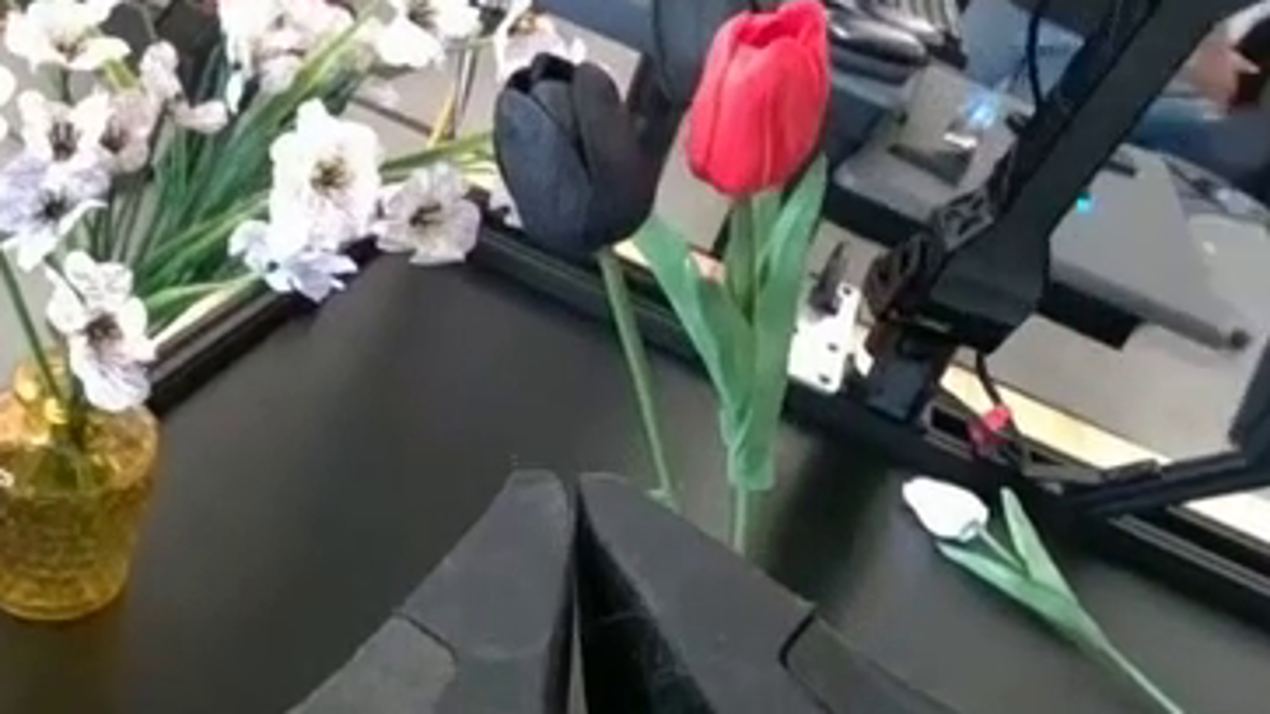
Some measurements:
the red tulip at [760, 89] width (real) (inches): 1.2
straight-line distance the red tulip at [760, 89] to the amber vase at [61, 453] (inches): 11.6
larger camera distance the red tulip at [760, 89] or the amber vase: amber vase
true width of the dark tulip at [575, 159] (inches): 1.4
